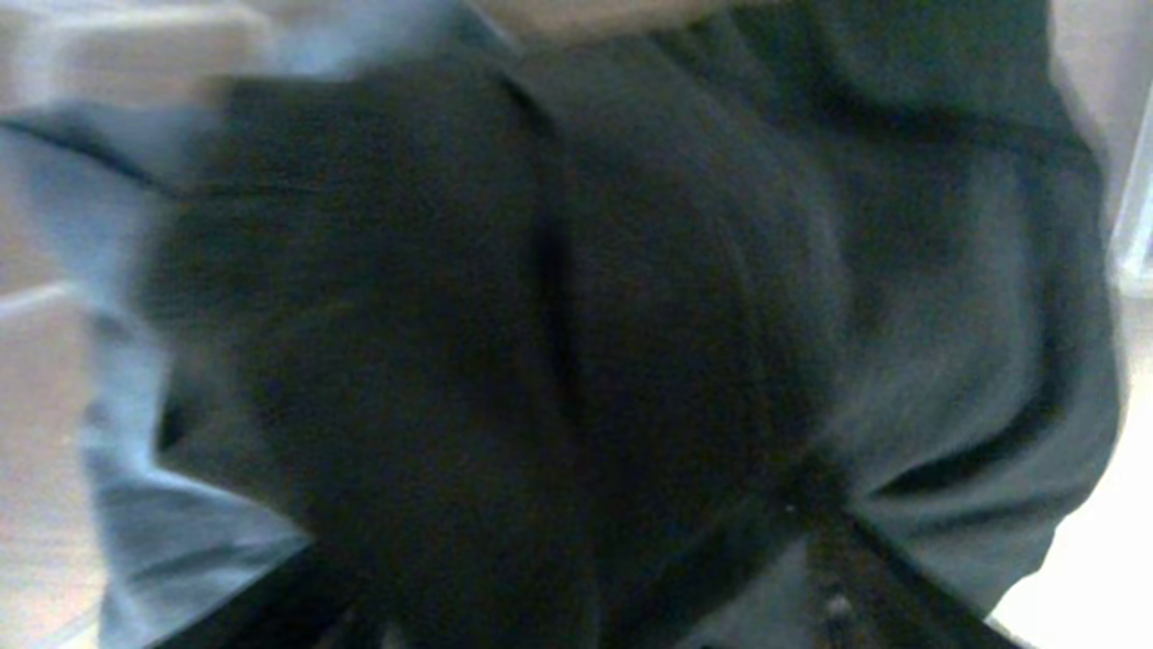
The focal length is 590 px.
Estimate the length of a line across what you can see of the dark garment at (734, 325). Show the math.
True size ≈ 20.4 cm
Endpoints: (159, 331), (1110, 322)
Size in the image = √((1110 - 159)² + (331 - 322)²) = 951 px
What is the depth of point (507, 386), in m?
0.107
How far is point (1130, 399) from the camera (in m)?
0.142
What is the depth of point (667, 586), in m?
0.110
